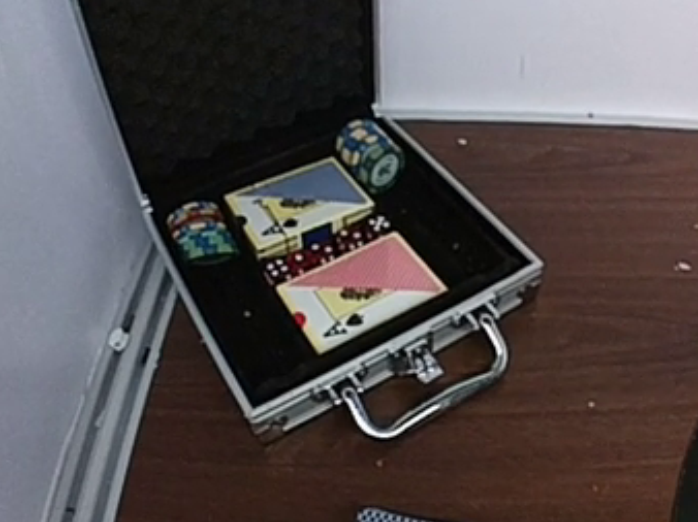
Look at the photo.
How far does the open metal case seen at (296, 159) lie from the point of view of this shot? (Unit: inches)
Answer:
20.7
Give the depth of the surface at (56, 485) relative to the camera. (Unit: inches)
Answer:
17.2
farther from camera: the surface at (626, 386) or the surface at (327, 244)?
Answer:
surface at (327, 244)
